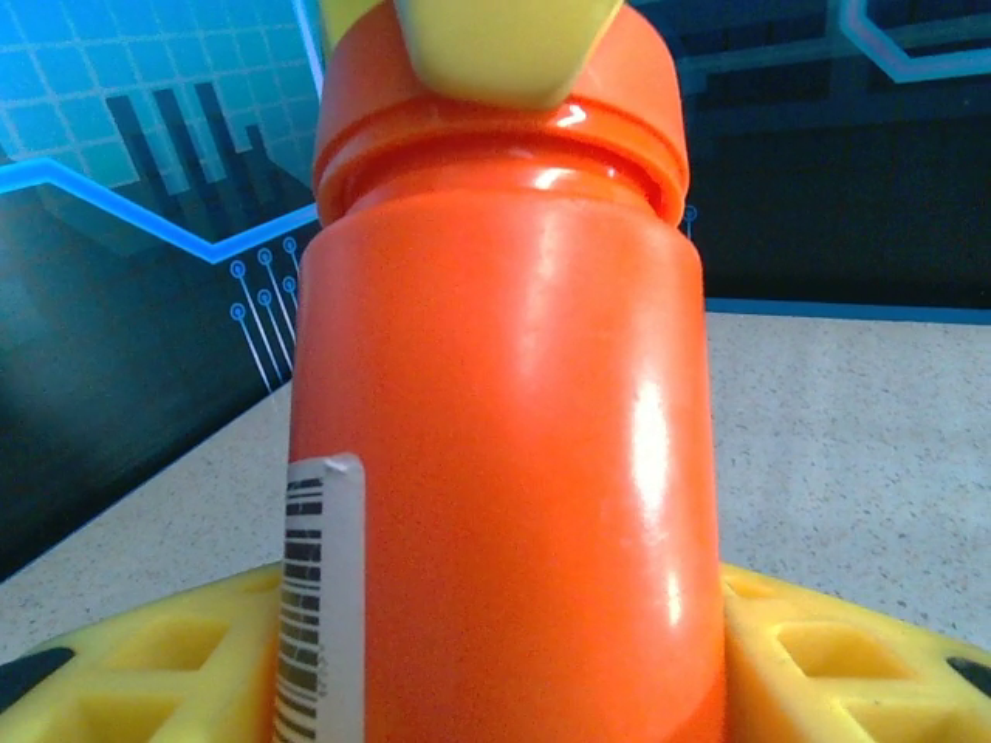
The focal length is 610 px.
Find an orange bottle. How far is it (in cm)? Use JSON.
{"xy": [500, 449], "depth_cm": 5.2}
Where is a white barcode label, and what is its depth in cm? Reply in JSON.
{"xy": [321, 635], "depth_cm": 5.3}
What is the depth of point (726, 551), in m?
0.350
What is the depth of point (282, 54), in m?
0.634
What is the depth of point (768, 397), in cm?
48.1
